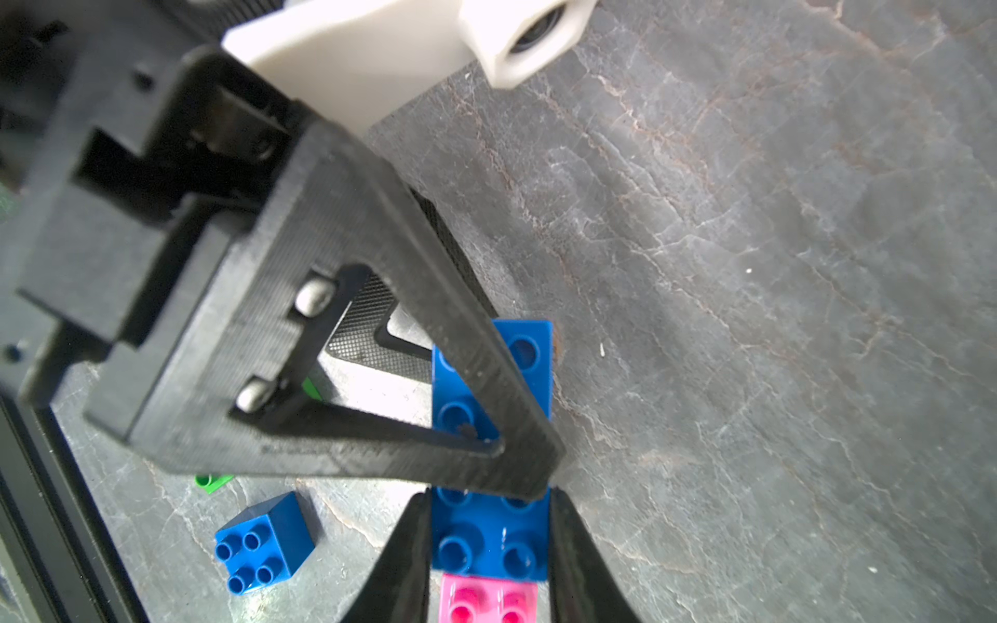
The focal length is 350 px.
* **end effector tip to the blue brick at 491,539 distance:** 0.7cm
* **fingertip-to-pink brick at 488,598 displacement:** left: 0.1cm, down: 1.9cm, back: 1.1cm
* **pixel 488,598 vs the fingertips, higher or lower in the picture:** lower
